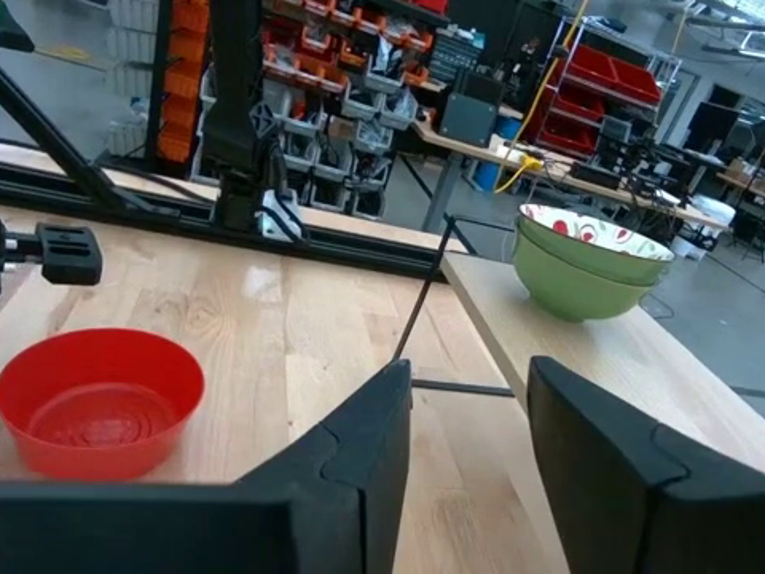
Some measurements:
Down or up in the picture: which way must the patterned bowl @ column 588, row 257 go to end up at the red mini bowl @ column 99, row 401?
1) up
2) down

2

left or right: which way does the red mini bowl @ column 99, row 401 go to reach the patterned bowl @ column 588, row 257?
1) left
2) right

2

